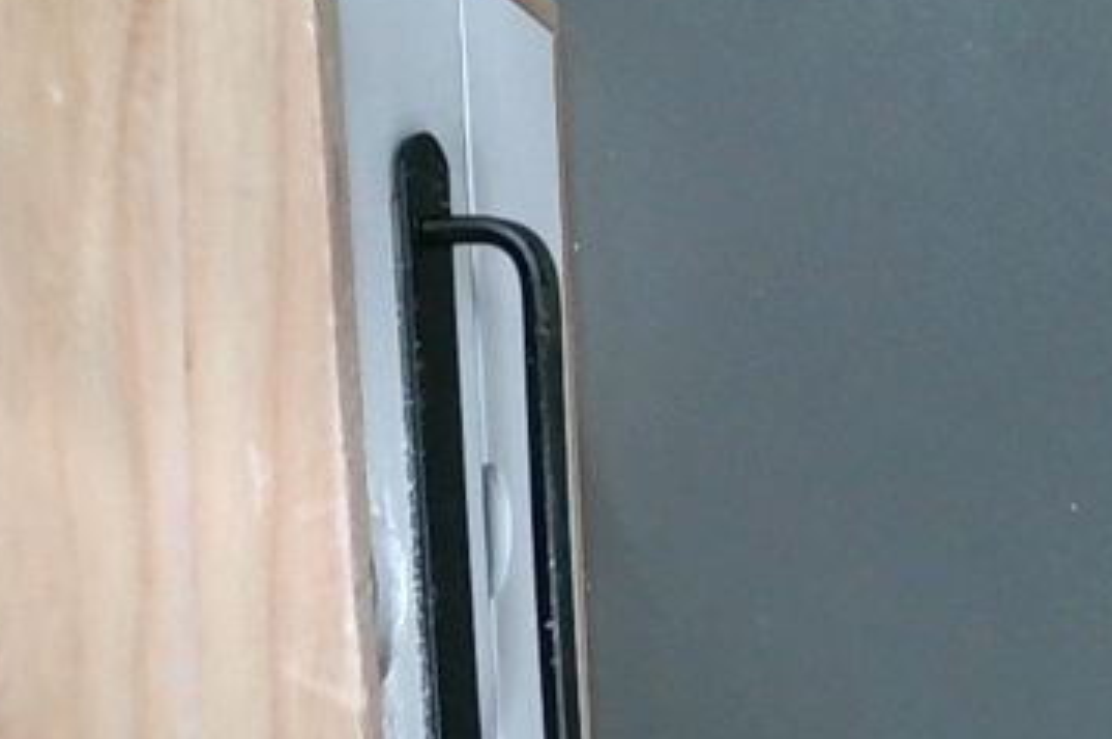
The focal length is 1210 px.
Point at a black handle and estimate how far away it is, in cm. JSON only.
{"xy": [436, 231], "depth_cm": 29.0}
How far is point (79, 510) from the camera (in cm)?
27.3
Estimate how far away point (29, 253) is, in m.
0.27
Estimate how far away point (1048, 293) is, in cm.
41.1
